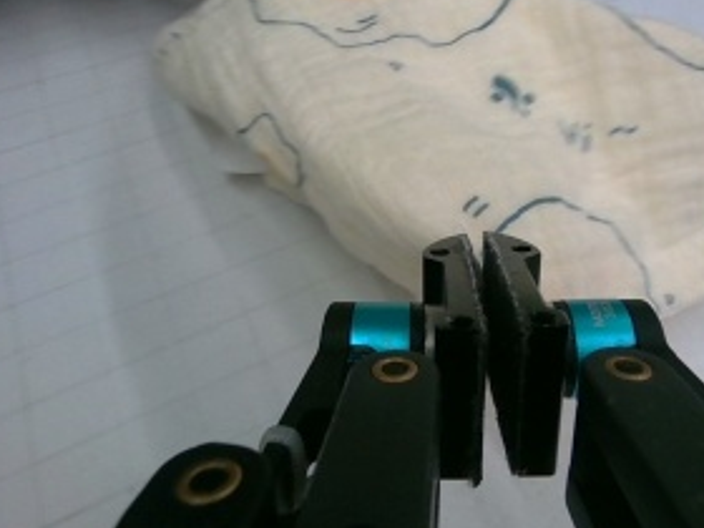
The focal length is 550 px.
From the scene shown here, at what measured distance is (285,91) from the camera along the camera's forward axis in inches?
8.02

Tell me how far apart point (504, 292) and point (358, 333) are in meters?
0.024

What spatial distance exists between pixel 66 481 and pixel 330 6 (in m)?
0.187

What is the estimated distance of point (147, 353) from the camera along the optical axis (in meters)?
0.191

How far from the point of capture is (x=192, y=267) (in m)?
0.208

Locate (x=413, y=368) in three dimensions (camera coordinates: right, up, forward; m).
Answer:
(0.008, -0.013, 0.069)

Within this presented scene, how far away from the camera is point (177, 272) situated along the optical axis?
20.7cm

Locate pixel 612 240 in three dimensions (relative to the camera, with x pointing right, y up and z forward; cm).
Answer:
(8.7, 0.8, 17.4)

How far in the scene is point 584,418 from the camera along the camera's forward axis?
2.61 inches

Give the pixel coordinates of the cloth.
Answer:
(478,124)

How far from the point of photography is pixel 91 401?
7.23 inches

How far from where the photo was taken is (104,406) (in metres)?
0.182

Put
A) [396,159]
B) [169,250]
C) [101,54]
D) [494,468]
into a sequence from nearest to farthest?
[494,468] < [396,159] < [169,250] < [101,54]

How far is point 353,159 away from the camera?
188 mm

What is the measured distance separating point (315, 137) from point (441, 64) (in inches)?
2.23

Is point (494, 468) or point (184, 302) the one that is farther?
point (184, 302)

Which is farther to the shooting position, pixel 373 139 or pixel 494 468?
pixel 373 139

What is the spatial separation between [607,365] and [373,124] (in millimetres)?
144
